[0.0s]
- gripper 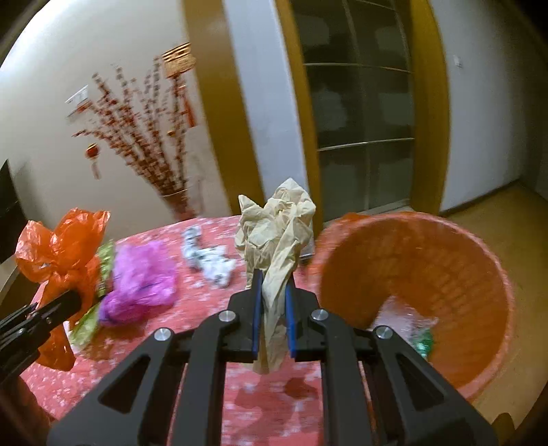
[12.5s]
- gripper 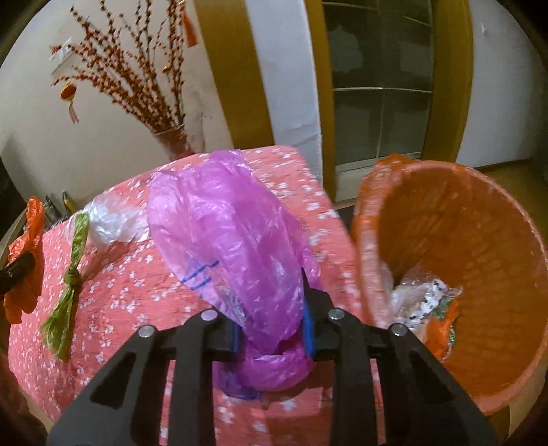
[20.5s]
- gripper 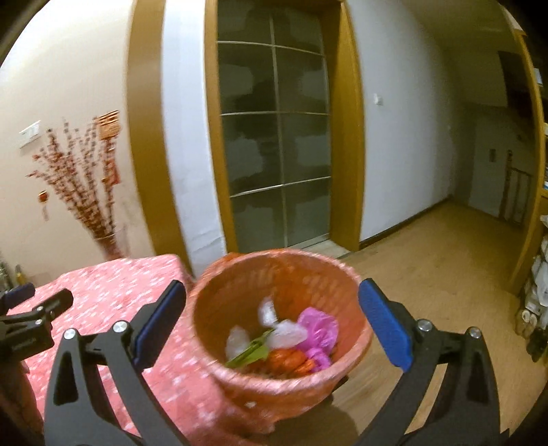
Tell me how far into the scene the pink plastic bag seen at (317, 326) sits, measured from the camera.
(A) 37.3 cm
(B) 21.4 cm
(A)
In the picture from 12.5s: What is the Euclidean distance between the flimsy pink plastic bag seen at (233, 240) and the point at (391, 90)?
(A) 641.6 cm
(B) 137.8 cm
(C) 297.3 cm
(B)
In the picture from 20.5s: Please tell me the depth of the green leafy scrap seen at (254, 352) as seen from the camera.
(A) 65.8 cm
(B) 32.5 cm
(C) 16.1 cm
(B)
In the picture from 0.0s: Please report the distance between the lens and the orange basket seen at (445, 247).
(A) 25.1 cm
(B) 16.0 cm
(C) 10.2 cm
(A)
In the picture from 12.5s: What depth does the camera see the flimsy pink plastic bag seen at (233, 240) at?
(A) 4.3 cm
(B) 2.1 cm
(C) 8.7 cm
(C)
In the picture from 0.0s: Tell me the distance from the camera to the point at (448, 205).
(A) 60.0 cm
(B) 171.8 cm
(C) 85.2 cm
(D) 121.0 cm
(D)
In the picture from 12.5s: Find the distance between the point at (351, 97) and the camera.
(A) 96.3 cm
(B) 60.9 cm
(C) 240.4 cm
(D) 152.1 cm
(A)
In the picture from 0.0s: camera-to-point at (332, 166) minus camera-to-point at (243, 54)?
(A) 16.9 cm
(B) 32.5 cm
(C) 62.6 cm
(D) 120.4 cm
(C)
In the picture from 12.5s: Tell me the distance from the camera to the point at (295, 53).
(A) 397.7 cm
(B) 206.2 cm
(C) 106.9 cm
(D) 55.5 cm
(D)
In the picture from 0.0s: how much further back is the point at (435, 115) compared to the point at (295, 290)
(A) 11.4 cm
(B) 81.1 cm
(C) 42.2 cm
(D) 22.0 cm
(B)
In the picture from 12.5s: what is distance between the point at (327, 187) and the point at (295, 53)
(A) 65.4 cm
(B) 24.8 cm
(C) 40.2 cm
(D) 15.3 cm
(A)
